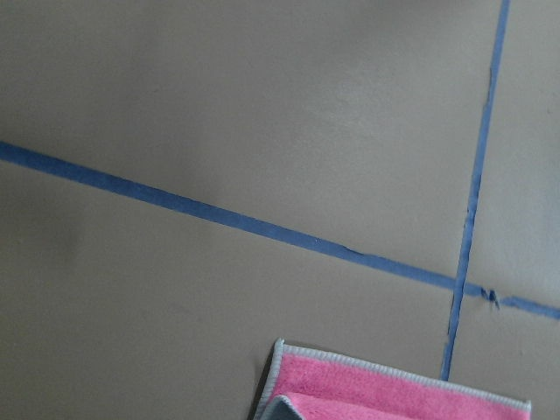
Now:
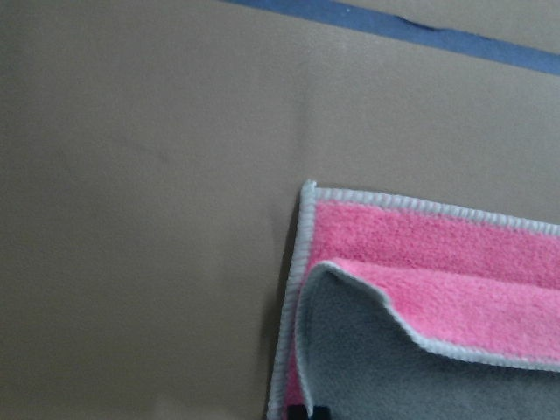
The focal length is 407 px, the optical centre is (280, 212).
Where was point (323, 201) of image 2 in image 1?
[286, 353]
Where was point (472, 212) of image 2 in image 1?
[372, 365]
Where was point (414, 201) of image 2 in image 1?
[339, 356]
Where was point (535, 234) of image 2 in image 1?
[408, 382]
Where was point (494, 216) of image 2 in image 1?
[385, 368]
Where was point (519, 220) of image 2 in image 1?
[400, 372]
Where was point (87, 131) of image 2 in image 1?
[161, 301]
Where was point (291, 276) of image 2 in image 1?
[262, 397]
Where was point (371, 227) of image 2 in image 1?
[312, 371]
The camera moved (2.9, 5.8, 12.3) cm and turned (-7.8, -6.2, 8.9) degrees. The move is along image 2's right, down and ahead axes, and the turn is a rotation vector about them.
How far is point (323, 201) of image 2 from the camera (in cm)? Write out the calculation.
In image 1: (286, 353)
Lens distortion: small
Without the rotation = (286, 353) rotated by (7.8, 6.2, -8.9) degrees = (346, 289)
Shift in y = 289 - 201 = 88 px
Pixels from centre = 289 - 212 = 77 px
Depth = (focal length * move down - pixels from centre * move ahead) / shift = (407 * 5.8 - 77 * 12.3) / 88 = (2360.6 - 947.1) / 88 = 1413.5 / 88 = 16.1 cm
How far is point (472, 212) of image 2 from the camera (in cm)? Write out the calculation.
In image 1: (372, 365)
Lens distortion: small
Without the rotation = (372, 365) rotated by (7.8, 6.2, -8.9) degrees = (433, 289)
Shift in y = 289 - 212 = 77 px
Pixels from centre = 289 - 212 = 77 px
Depth = (focal length * move down - pixels from centre * move ahead) / shift = (407 * 5.8 - 77 * 12.3) / 77 = (2360.6 - 947.1) / 77 = 1413.5 / 77 = 18.4 cm
